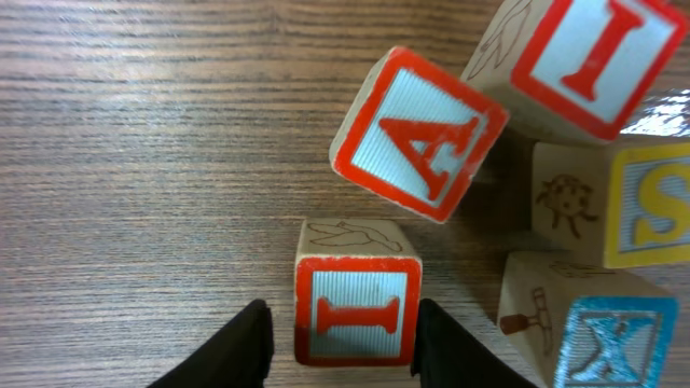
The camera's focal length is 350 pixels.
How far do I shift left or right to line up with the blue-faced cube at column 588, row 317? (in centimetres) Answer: 6.2cm to the right
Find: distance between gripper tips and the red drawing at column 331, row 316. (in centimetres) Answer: 1.4cm
